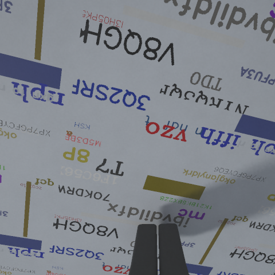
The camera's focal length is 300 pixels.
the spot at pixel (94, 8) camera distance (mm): 87
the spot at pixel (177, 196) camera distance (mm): 127
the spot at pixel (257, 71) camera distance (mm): 95
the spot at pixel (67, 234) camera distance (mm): 141
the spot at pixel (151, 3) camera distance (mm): 86
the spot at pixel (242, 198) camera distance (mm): 126
